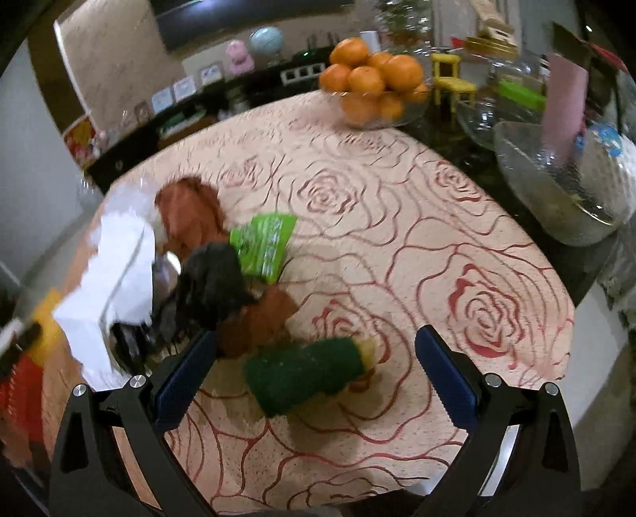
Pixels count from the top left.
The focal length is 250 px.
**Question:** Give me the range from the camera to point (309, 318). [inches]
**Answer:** 6.4 inches

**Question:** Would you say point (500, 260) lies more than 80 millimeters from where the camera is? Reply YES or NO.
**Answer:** YES

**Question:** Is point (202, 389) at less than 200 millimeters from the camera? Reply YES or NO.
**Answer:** YES

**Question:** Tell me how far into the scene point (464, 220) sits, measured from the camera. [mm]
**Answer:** 185 millimeters

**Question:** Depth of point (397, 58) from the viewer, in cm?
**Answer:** 21.0 centimeters

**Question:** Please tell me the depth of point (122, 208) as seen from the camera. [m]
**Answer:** 0.218 meters

